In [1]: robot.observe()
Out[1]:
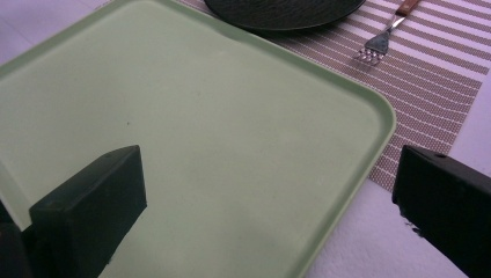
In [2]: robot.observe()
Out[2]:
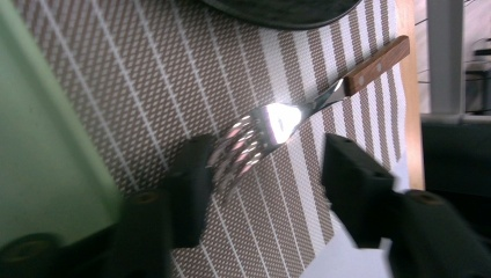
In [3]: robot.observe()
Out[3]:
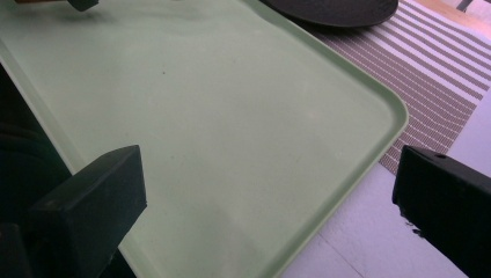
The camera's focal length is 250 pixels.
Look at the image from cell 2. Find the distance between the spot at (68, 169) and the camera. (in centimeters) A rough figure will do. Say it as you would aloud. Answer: Seven centimetres.
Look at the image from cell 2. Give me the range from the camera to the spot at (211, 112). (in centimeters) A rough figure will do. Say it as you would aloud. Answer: Ten centimetres.
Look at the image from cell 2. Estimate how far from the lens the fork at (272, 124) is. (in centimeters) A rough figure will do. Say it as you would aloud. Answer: Twelve centimetres.
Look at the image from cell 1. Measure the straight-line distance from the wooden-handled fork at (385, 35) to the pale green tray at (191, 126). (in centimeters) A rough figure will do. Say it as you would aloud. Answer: Twenty-three centimetres.
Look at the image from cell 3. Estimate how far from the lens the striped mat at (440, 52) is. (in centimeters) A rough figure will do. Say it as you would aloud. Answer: Thirty-two centimetres.
